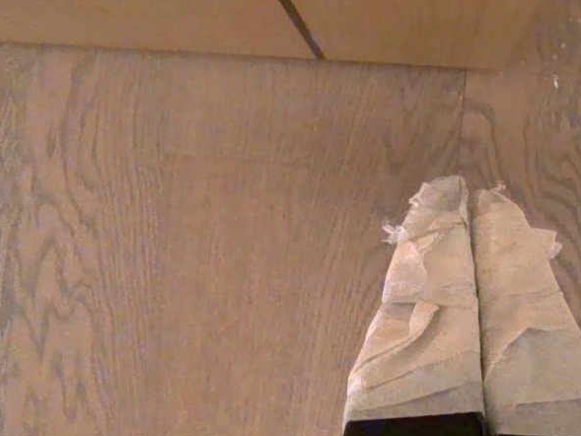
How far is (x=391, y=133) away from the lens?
0.569m

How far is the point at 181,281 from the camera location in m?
0.607

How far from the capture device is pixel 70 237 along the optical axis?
625 millimetres

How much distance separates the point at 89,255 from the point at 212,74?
20.0cm

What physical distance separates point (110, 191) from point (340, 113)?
0.723 ft

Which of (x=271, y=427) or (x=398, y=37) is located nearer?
(x=398, y=37)

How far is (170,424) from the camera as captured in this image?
613 mm

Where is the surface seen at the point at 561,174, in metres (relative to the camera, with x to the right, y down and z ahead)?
(0.241, -0.040, 0.542)

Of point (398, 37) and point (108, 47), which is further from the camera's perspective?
point (108, 47)

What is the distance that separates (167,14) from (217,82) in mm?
134

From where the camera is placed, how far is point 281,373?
0.592 meters

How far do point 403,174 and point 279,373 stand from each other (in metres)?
0.213

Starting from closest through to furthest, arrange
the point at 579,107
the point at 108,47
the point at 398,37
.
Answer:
the point at 398,37
the point at 579,107
the point at 108,47

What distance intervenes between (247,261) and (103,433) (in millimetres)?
210

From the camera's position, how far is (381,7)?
0.397 meters

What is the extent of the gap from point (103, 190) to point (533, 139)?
0.391m

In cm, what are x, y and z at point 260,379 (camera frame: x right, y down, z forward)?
(-2.5, 14.7, 59.6)

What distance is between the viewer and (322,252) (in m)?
0.583

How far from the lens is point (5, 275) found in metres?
0.638

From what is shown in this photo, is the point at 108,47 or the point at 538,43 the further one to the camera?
the point at 108,47

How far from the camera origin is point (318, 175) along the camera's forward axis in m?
0.582

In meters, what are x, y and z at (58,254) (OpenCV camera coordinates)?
(-0.207, 0.033, 0.627)

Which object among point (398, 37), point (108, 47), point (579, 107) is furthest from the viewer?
point (108, 47)
